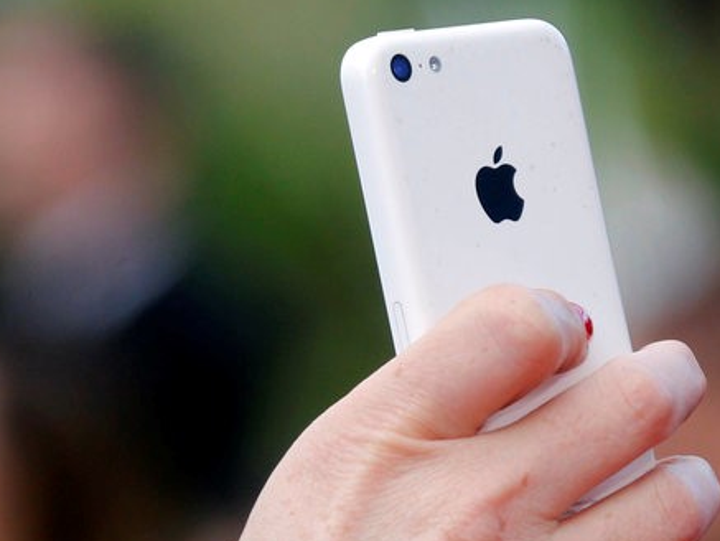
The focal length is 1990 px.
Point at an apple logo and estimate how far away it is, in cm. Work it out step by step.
Location: (498, 192)
Endpoints: (495, 150), (506, 220)
Size in pixels = √((506 − 495)² + (220 − 150)²) = 71 px
Physical size ≈ 1.4 cm
Distance from the camera = focal length × physical size / size in pixels = 1990 × 1.4 / 71 = 39.2 cm
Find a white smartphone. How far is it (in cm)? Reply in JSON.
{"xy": [490, 198], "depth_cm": 38.7}
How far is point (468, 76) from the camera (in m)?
0.39
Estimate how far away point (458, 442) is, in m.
0.34
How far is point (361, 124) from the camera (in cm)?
37.6
